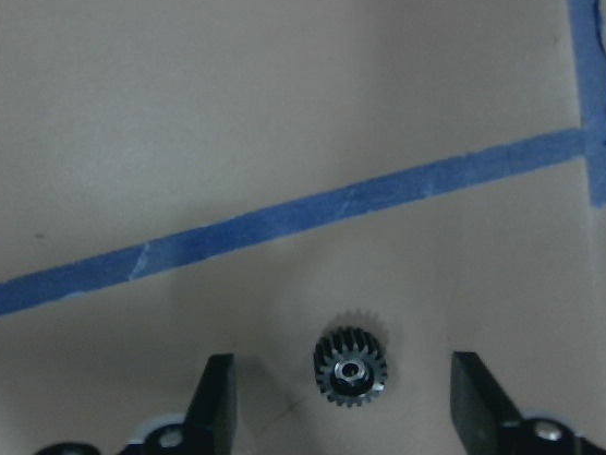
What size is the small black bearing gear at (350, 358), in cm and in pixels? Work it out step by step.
Actual size ≈ 2.5 cm
Opposite edges: (350, 327), (350, 406)
Size in the image = 406 - 327 = 79 px
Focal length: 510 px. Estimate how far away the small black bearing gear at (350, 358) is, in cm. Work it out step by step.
Distance = focal length · actual size / size in the image = 510 · 2.5 / 79 = 16.1 cm
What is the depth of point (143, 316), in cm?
15.3
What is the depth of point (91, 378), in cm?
15.7
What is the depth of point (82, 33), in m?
0.132
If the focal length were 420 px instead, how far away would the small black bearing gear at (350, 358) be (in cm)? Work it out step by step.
Distance = focal length · actual size / size in the image = 420 · 2.5 / 79 = 13.3 cm
